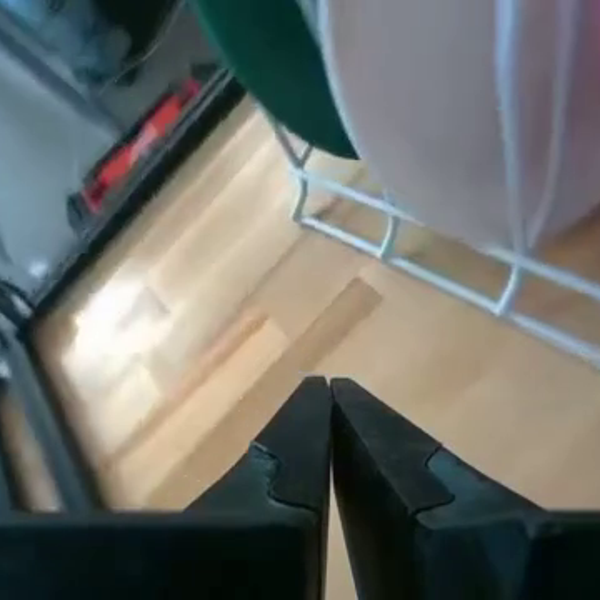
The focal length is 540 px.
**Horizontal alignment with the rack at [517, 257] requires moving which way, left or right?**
right

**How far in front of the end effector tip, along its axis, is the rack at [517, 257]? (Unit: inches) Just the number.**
5.9

